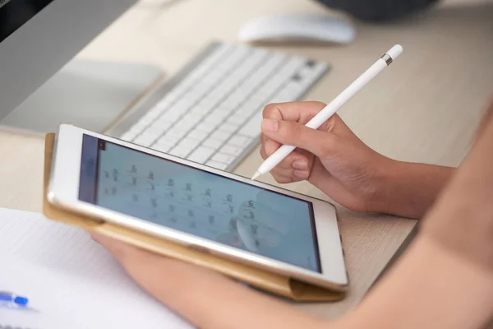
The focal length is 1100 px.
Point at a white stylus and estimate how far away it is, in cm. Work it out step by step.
Pixel: (332, 107)
Opposite edges: (253, 179), (401, 46)
Apparent span = sqrt((401 - 253)^2 + (179 - 46)^2) = 199 px
Actual span ≈ 15.6 cm
Depth = focal length * actual span / apparent span = 1100 * 15.6 / 199 = 86.2 cm
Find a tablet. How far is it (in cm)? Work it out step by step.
Pixel: (198, 206)
Opposite edges: (55, 159), (343, 258)
Apparent span = sqrt((343 - 55)^2 + (258 - 159)^2) = 305 px
Actual span ≈ 21.8 cm
Depth = focal length * actual span / apparent span = 1100 * 21.8 / 305 = 78.6 cm
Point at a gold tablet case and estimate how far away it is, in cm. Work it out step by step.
Pixel: (183, 252)
Opposite edges: (45, 192), (341, 298)
Apparent span = sqrt((341 - 45)^2 + (298 - 192)^2) = 314 px
Actual span ≈ 21.6 cm
Depth = focal length * actual span / apparent span = 1100 * 21.6 / 314 = 75.7 cm
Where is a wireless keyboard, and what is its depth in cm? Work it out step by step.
Pixel: (219, 104)
Opposite edges: (124, 140), (323, 62)
Apparent span = sqrt((323 - 124)^2 + (140 - 62)^2) = 214 px
Actual span ≈ 19.5 cm
Depth = focal length * actual span / apparent span = 1100 * 19.5 / 214 = 100.2 cm
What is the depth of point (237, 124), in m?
0.977
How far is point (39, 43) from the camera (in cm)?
91.9
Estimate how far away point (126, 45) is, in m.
1.133
